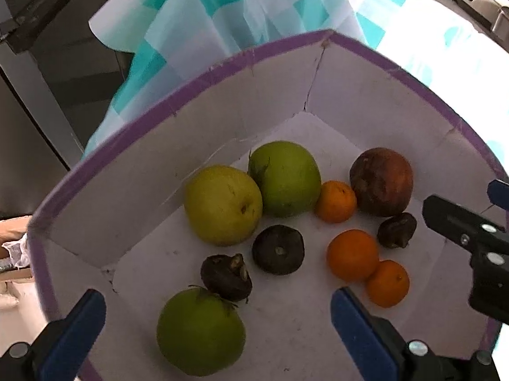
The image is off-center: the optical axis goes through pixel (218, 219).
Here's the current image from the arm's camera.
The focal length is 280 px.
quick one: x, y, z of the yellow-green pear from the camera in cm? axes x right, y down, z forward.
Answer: [0.3, -0.7, 19.0]
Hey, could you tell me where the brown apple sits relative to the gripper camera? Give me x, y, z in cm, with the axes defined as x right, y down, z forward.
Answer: [14.0, -3.1, 20.8]
